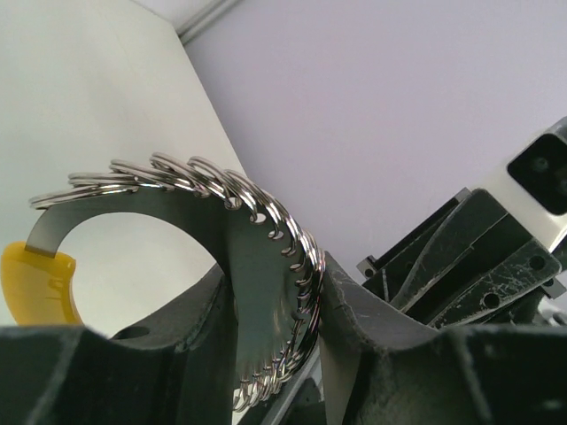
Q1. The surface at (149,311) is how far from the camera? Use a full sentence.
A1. The surface at (149,311) appears at a camera distance of 0.41 meters.

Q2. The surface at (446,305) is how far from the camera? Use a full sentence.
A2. The surface at (446,305) appears at a camera distance of 0.20 meters.

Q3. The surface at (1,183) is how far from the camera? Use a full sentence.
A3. The surface at (1,183) appears at a camera distance of 0.34 meters.

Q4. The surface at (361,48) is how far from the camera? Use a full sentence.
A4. The surface at (361,48) appears at a camera distance of 0.75 meters.

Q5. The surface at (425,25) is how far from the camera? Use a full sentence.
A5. The surface at (425,25) appears at a camera distance of 0.71 meters.

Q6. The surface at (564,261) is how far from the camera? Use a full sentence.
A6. The surface at (564,261) appears at a camera distance of 0.28 meters.

